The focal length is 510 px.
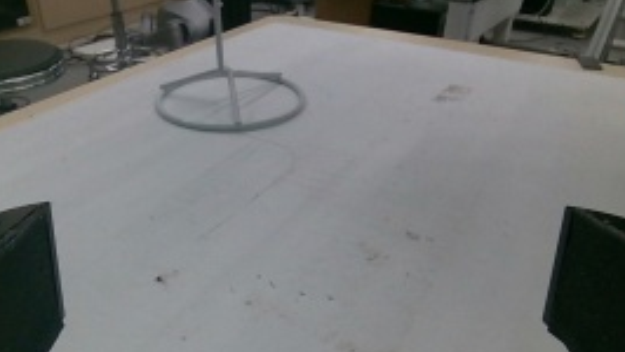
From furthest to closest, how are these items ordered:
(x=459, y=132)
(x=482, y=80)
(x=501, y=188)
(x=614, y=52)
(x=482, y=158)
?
1. (x=614, y=52)
2. (x=482, y=80)
3. (x=459, y=132)
4. (x=482, y=158)
5. (x=501, y=188)

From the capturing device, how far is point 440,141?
0.42m

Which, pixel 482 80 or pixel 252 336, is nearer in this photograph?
pixel 252 336

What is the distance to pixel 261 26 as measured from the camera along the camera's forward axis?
0.70 metres

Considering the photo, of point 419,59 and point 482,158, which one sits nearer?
point 482,158

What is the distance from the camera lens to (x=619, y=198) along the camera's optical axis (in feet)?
1.17

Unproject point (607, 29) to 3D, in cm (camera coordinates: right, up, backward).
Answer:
(119.8, 60.0, -226.9)

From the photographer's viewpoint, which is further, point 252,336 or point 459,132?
point 459,132

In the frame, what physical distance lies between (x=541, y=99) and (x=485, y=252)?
0.26 m

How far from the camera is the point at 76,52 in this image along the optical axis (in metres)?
2.49

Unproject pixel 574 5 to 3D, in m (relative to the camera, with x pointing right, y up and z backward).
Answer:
(1.594, 1.044, -3.384)

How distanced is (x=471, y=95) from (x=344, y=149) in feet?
0.58

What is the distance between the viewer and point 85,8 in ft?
8.91

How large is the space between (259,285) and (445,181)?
164 millimetres

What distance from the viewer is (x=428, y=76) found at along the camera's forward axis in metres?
0.55

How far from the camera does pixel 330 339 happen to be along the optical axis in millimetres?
234

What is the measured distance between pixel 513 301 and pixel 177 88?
0.36 m

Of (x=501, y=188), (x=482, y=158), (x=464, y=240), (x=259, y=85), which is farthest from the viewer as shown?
(x=259, y=85)

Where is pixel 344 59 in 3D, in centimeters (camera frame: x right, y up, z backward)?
(3.3, 13.0, -58.5)

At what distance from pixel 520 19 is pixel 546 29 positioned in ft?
0.49

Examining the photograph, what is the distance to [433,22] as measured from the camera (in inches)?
84.80

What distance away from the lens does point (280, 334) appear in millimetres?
235

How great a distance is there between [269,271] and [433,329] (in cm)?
8.7
